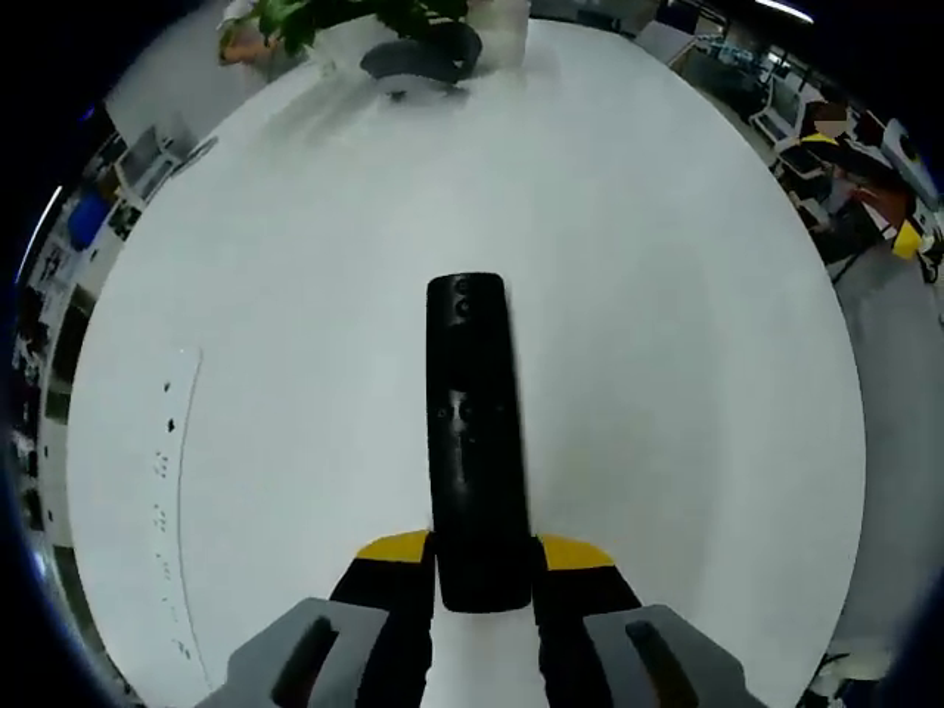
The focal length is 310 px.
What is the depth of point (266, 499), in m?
0.131
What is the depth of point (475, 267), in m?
0.164
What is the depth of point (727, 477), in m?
0.130
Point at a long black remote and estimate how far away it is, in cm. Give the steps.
Location: (474, 428)
Edge pixels: (427, 446), (520, 439)
Size in pixels = √((520 − 427)² + (446 − 439)²) = 93 px
Real size ≈ 3.7 cm
Distance from the camera = focal length × real size ÷ size in pixels = 310 × 3.7 ÷ 93 = 12.3 cm
